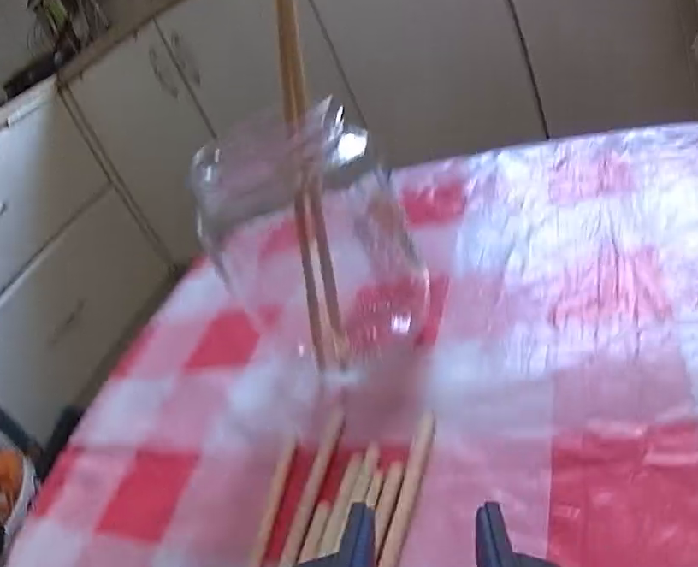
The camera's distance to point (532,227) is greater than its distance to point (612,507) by 14.7 cm.
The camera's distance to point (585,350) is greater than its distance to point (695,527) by 7.9 cm.
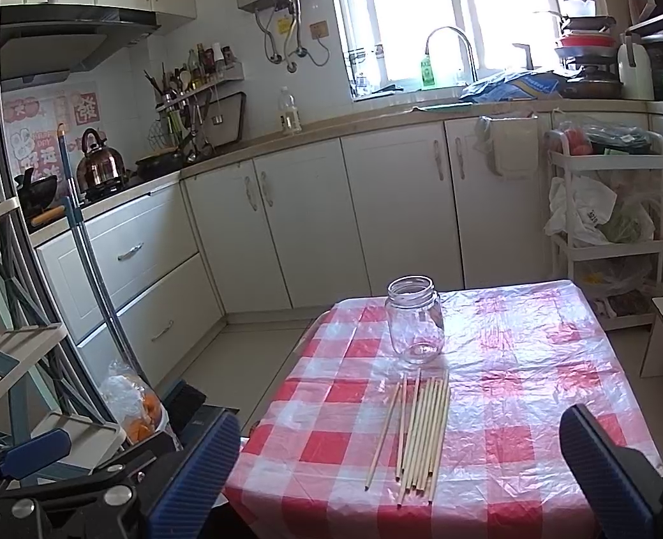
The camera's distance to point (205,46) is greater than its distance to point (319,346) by 117.6 cm.
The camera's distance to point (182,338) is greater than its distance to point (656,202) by 67.8 cm.
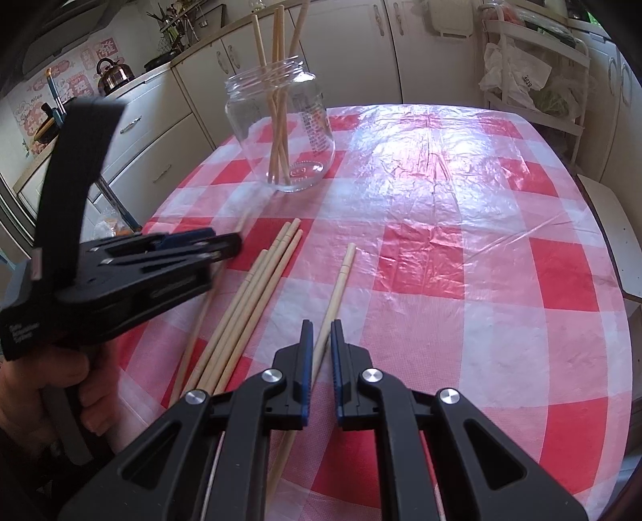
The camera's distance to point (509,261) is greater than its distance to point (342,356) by 3.6 cm.
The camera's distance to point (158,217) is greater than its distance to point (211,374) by 14.0 cm.
